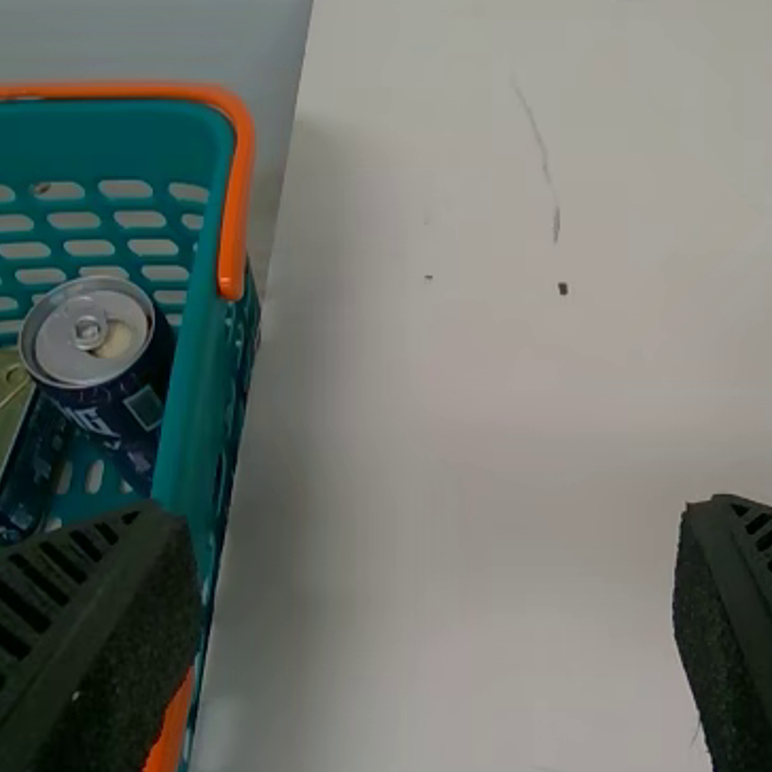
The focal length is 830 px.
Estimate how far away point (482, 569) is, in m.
0.301
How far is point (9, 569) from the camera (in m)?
0.097
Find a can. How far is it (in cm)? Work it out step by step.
Location: (98, 344)
Endpoints: (70, 420), (169, 327)
Span in the image = sqrt((169 - 70)^2 + (420 - 327)^2) = 136 px
Physical span ≈ 5.6 cm
Depth = focal length * physical span / span in the image = 830 * 5.6 / 136 = 34.2 cm
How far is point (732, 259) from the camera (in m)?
0.363
